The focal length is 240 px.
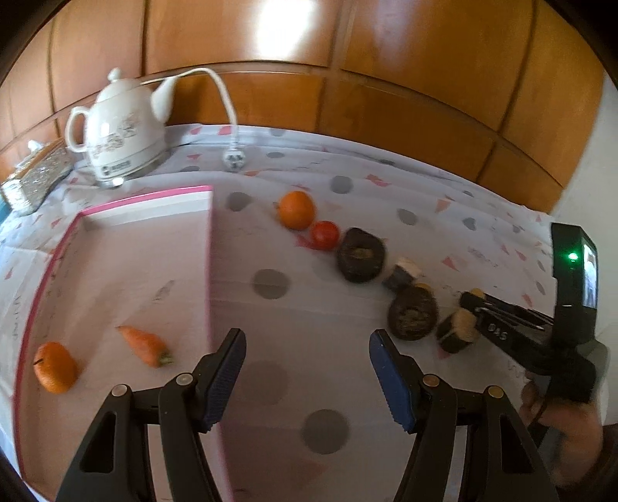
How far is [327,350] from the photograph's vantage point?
0.534 ft

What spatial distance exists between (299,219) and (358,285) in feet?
0.278

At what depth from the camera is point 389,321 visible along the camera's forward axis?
0.177 m

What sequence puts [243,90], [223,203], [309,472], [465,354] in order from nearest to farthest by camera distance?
[309,472] → [465,354] → [223,203] → [243,90]

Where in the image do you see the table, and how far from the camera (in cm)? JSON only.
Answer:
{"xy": [386, 216], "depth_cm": 29.1}

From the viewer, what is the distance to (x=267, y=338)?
0.161 meters

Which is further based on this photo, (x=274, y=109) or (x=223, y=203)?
(x=274, y=109)

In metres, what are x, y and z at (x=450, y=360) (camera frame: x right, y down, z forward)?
(0.128, 0.081, 0.171)

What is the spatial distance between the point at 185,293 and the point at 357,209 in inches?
8.60

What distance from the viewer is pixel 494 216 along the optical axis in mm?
322

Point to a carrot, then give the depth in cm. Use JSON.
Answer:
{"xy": [144, 345], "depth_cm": 12.0}

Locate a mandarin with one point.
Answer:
(53, 366)

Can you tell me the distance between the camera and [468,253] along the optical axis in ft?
0.923

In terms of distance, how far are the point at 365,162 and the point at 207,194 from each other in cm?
28.1

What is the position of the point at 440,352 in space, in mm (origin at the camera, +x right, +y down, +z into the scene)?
(118, 74, 176)

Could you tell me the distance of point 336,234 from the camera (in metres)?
0.221

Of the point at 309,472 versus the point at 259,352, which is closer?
the point at 309,472

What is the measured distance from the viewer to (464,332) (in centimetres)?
16.4

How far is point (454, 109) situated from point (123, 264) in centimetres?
57.7

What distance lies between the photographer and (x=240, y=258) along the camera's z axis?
0.204m
